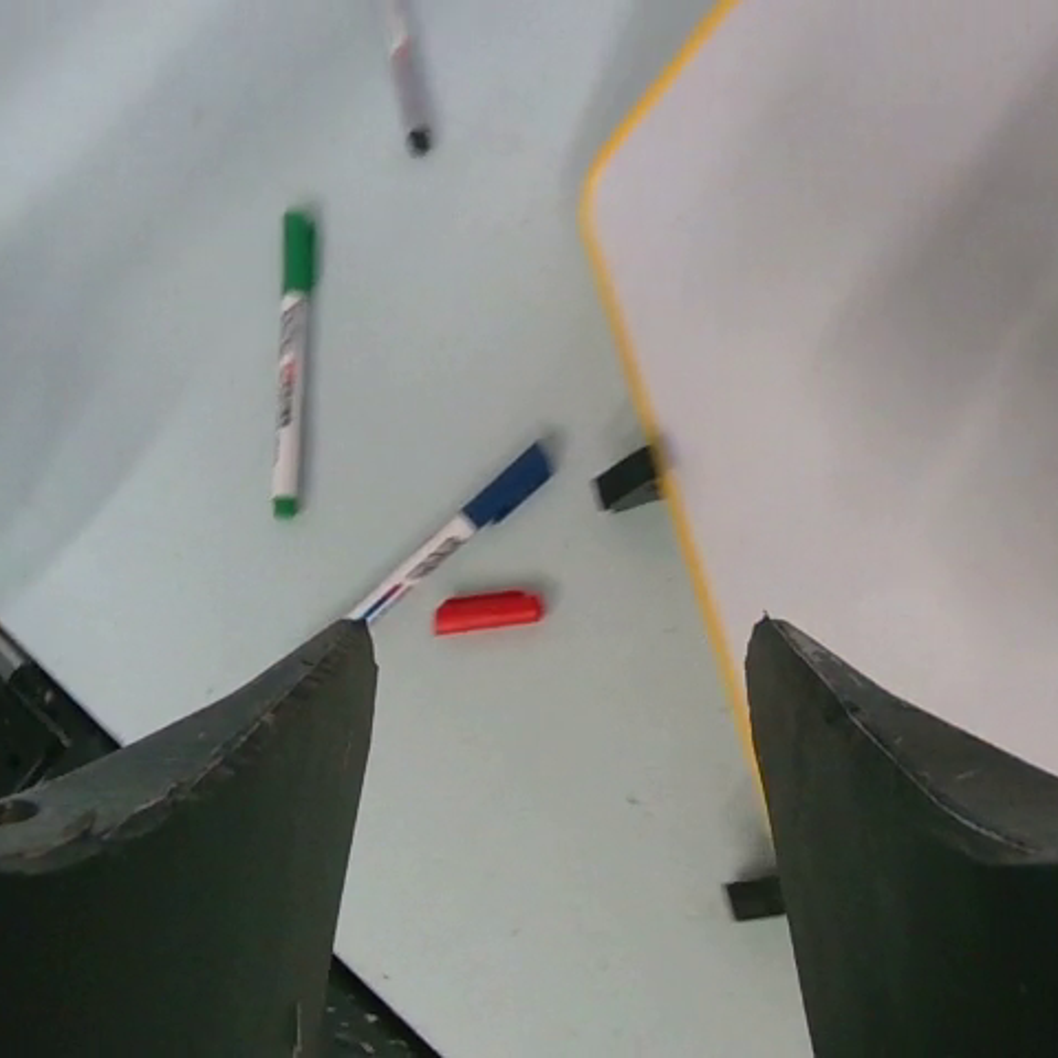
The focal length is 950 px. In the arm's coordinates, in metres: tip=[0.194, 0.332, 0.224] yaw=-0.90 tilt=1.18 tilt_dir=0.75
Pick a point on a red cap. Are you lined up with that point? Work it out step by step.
Red cap: pixel (501, 607)
Where the gripper would land if lowered vertically: (670, 739)
Error right in the picture ≈ -0.063 m
Error up in the picture ≈ 0.050 m
Picture right, in the arm's axes = (cos(yaw), sin(yaw)) = (cos(-0.90), sin(-0.90)) = (0.622, -0.783)
Picture up, in the arm's axes = (-sin(yaw), cos(yaw)) = (0.783, 0.622)
Move = error right · picture right + error up · picture up = -0.063 · (0.622, -0.783) + 0.050 · (0.783, 0.622) = (0.000, 0.080) m
Target = tip + move = (0.194, 0.332) + (0.000, 0.080) = (0.194, 0.412) m
Length of the move = √(0.000² + 0.080²) = 0.080 m
Lined up (within 0.02 m)? 0.080 ≥ 0.02, so no
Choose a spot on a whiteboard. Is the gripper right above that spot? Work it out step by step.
Whiteboard: pixel (1048, 252)
Where the gripper would land if lowered vertically: (670, 739)
Error right in the picture ≈ 0.107 m
Error up in the picture ≈ 0.108 m
Picture right, in the arm's axes = (cos(yaw), sin(yaw)) = (cos(-0.90), sin(-0.90)) = (0.622, -0.783)
Picture up, in the arm's axes = (-sin(yaw), cos(yaw)) = (0.783, 0.622)
Move = error right · picture right + error up · picture up = 0.107 · (0.622, -0.783) + 0.108 · (0.783, 0.622) = (0.151, -0.017) m
Target = tip + move = (0.194, 0.332) + (0.151, -0.017) = (0.345, 0.315) m
Length of the move = √(0.151² + (-0.017)²) = 0.152 m
Lined up (within 0.02 m)? 0.152 ≥ 0.02, so no
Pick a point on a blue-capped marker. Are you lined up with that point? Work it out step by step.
Blue-capped marker: pixel (514, 483)
Where the gripper would land if lowered vertically: (670, 739)
Error right in the picture ≈ -0.058 m
Error up in the picture ≈ 0.099 m
Picture right, in the arm's axes = (cos(yaw), sin(yaw)) = (cos(-0.90), sin(-0.90)) = (0.622, -0.783)
Picture up, in the arm's axes = (-sin(yaw), cos(yaw)) = (0.783, 0.622)
Move = error right · picture right + error up · picture up = -0.058 · (0.622, -0.783) + 0.099 · (0.783, 0.622) = (0.041, 0.107) m
Target = tip + move = (0.194, 0.332) + (0.041, 0.107) = (0.235, 0.439) m
Length of the move = √(0.041² + 0.107²) = 0.115 m
Lined up (within 0.02 m)? 0.115 ≥ 0.02, so no
